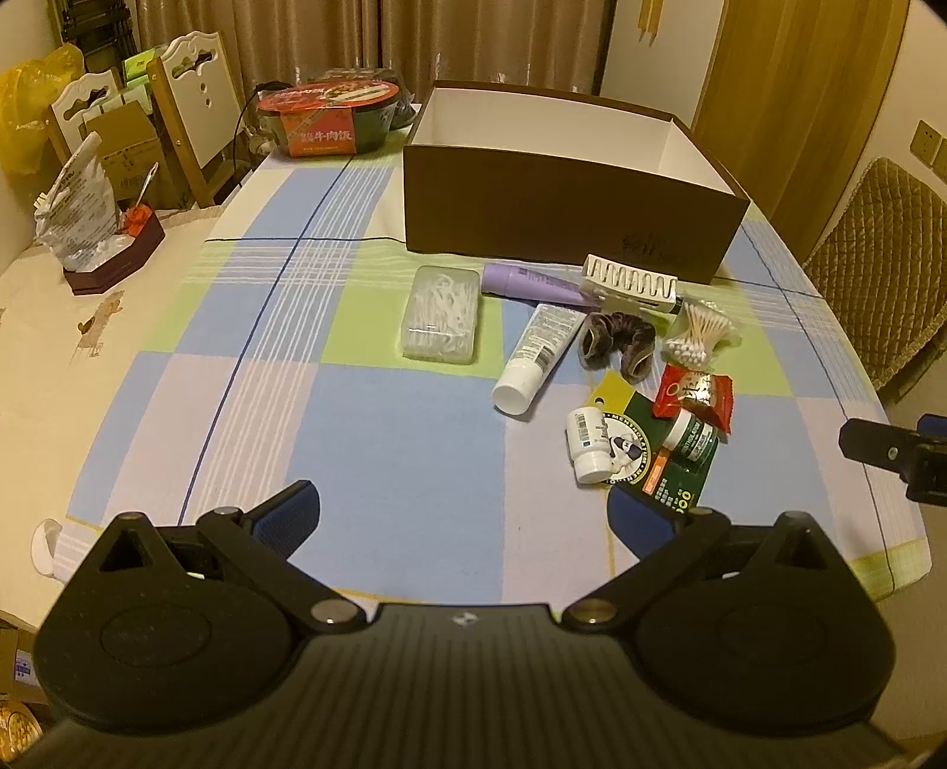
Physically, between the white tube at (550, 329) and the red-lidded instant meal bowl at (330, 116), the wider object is the red-lidded instant meal bowl.
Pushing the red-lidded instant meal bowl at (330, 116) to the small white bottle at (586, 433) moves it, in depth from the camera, closer
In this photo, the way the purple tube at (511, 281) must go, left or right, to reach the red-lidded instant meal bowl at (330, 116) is left.
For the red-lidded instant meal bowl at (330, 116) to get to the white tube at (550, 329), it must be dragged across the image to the right.
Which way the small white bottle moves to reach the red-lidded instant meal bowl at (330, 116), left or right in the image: left.
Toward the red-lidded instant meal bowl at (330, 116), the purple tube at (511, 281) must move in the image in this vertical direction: up.
